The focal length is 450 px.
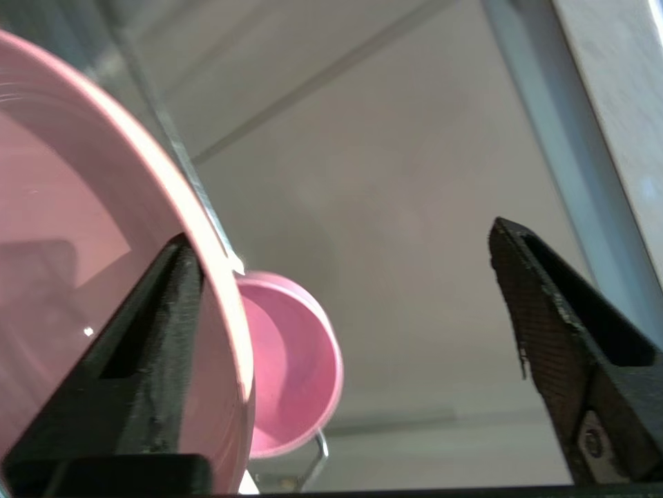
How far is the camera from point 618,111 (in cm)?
26.4

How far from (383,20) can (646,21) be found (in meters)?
0.154

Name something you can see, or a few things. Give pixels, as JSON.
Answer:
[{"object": "pink plate", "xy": [16, 227]}]

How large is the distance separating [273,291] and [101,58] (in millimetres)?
260

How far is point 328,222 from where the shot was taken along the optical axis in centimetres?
39.1

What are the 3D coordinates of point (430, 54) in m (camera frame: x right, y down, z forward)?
(0.067, -0.132, 0.308)

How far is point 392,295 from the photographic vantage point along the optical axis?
0.393m

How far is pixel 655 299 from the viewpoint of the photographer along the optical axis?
1.011 ft

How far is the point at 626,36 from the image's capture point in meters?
0.249

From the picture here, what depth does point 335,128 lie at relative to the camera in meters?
0.358

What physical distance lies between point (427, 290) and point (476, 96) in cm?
15.6

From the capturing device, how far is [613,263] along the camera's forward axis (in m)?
0.314

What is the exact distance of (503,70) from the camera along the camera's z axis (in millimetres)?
294

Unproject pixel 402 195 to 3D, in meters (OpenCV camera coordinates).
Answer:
(0.056, -0.042, 0.355)

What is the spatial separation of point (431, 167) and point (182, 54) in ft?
0.762
